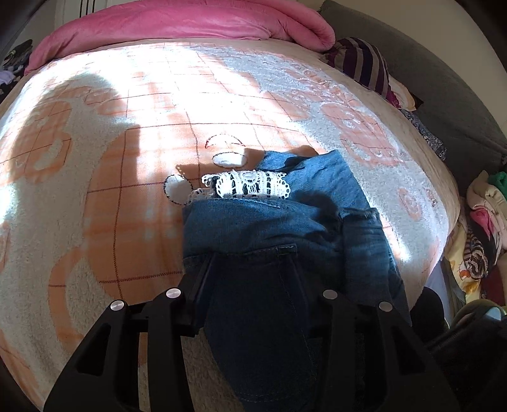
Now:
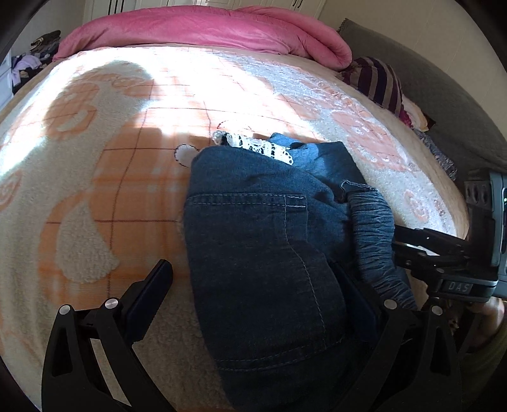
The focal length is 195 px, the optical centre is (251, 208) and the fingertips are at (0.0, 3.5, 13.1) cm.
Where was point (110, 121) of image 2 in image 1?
[88, 153]
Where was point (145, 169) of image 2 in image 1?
[137, 212]
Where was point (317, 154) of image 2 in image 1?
[314, 170]
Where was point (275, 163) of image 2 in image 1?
[270, 210]
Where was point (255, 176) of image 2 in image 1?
[249, 228]
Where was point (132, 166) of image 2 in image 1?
[122, 210]
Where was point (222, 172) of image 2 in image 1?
[216, 230]
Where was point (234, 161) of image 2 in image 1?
[227, 216]
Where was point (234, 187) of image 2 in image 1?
[229, 246]
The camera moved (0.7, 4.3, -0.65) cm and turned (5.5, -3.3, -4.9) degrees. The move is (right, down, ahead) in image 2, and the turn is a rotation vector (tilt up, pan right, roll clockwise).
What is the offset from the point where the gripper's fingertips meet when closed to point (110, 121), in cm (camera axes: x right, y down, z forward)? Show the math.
In image 1: (88, 153)
Lens distortion: too large to triangulate
Estimated depth ~ 16.5 cm
Right of the camera ~ -16.4 cm
Down from the camera ~ -10.1 cm
Offset = (right, down, depth) - fingertips = (-16.4, -10.1, 16.5) - (0.0, 3.5, 13.1) = (-16.4, -13.6, 3.4) cm
Between the fingers? no
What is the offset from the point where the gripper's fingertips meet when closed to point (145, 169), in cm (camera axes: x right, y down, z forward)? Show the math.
In image 1: (137, 212)
Lens distortion: too large to triangulate
Estimated depth ~ 14.6 cm
Right of the camera ~ -9.1 cm
Down from the camera ~ -3.4 cm
Offset = (right, down, depth) - fingertips = (-9.1, -3.4, 14.6) - (0.0, 3.5, 13.1) = (-9.1, -6.9, 1.5) cm
Between the fingers? no
